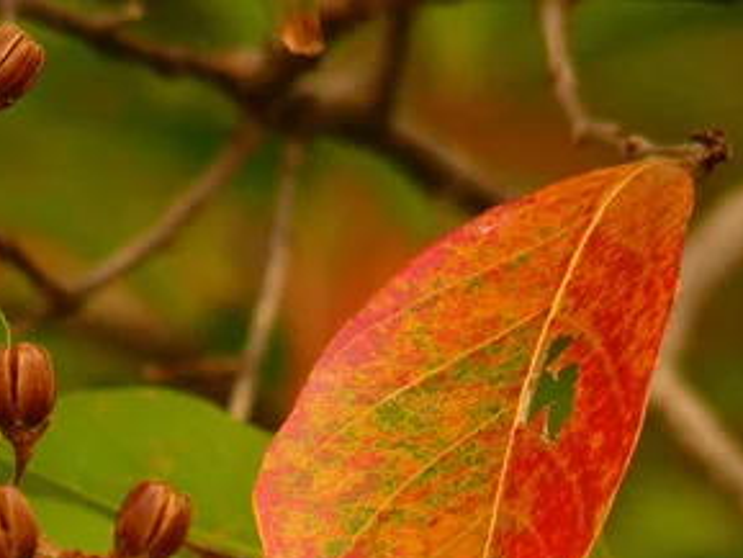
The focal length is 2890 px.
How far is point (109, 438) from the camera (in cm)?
30.7
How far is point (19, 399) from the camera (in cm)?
26.0
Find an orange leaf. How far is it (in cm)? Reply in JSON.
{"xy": [471, 453], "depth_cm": 26.5}
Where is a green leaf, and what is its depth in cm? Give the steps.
Position in the image: (155, 451)
Edges: (50, 430), (253, 484)
Span in pixels = sqrt((253 - 50)^2 + (484 - 430)^2) = 210 px
True span: about 2.2 cm
Distance = focal length * true span / span in pixels = 2890 * 2.2 / 210 = 30.3 cm
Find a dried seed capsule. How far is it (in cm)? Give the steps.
Position in the image: (21, 394)
Edges: (19, 343), (21, 466)
Span in pixels = sqrt((21 - 19)^2 + (466 - 343)^2) = 123 px
True span: about 1.1 cm
Distance = focal length * true span / span in pixels = 2890 * 1.1 / 123 = 25.8 cm
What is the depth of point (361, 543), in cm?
26.0
